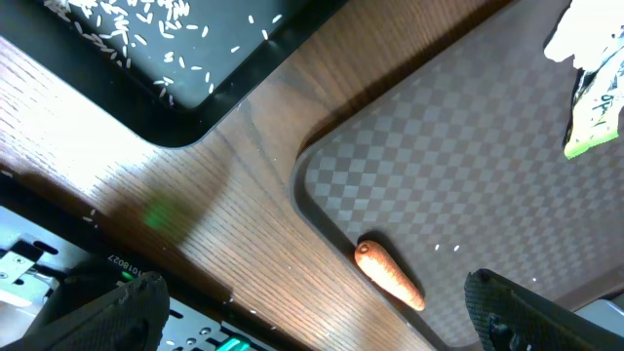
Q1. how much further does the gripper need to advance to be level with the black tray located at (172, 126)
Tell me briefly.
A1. Roughly 12.1 centimetres.

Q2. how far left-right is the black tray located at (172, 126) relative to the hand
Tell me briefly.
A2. Estimate: 8.9 centimetres left.

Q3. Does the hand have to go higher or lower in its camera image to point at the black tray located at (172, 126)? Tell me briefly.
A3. Up, in the camera frame.

